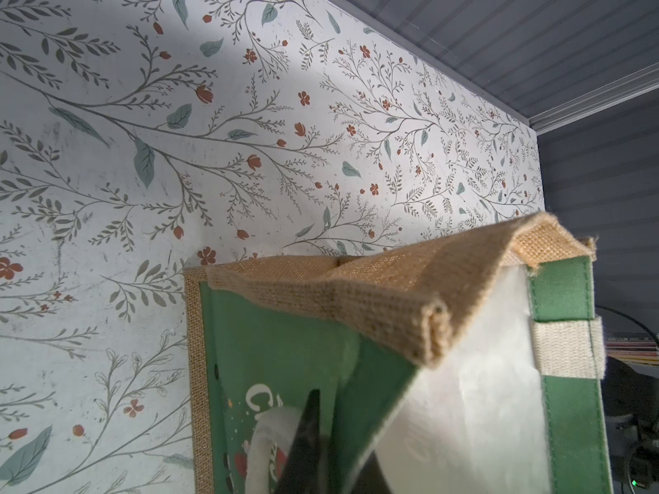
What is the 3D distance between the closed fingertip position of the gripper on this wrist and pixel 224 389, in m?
0.175

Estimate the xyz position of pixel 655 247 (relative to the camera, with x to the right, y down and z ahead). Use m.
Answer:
(0.681, 0.000, 0.577)

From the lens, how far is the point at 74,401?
7.93 inches

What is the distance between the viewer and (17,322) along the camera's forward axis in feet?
0.622

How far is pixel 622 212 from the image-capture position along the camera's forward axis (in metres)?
0.620

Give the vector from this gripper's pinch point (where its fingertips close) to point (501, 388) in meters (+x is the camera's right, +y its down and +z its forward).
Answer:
(0.136, 0.054, 0.123)

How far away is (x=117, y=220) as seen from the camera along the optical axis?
225mm

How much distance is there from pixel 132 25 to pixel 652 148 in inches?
36.48

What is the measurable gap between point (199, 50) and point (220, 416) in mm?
326

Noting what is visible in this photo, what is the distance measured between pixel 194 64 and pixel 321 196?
0.178 m

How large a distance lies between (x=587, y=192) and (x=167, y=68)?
2.902ft

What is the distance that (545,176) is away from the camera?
2.455ft

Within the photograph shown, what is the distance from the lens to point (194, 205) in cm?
25.8

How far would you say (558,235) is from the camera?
177 millimetres

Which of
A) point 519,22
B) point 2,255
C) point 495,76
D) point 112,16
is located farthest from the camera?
point 495,76

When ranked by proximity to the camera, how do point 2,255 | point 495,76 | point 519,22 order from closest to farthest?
point 2,255
point 519,22
point 495,76

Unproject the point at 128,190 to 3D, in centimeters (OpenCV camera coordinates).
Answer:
(-16.9, -4.4, 23.1)

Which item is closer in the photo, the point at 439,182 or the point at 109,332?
the point at 109,332

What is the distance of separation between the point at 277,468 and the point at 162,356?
15.5cm

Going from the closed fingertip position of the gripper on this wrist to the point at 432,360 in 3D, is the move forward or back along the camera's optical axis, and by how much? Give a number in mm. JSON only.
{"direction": "back", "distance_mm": 37}

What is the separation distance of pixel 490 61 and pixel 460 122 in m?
0.143

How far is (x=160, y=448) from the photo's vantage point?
22.6 centimetres

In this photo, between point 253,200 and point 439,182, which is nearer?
point 253,200

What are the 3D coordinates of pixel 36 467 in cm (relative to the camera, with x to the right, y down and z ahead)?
(-20.0, 14.1, 18.8)

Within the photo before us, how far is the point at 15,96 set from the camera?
0.655 ft

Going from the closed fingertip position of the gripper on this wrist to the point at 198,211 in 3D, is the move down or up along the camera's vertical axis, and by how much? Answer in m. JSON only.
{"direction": "up", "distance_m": 0.082}

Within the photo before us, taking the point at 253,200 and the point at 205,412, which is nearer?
the point at 205,412
